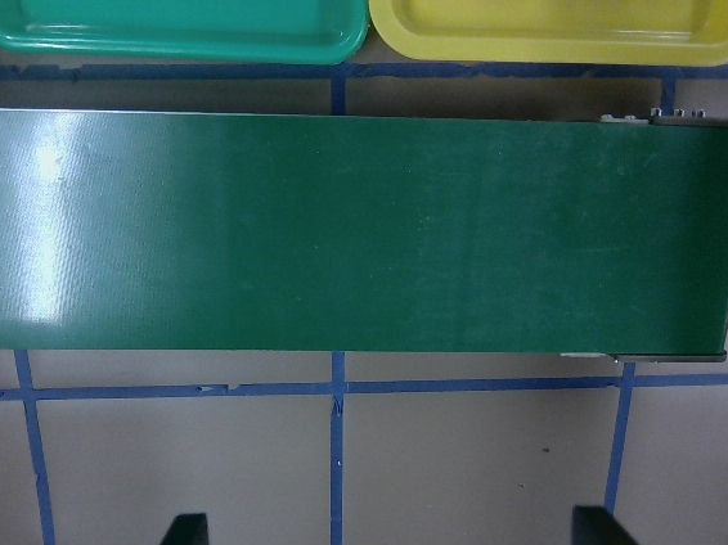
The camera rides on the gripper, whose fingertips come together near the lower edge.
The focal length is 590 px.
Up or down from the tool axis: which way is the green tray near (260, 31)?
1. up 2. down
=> 1.
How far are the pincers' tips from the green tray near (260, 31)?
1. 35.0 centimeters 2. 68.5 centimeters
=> 1.
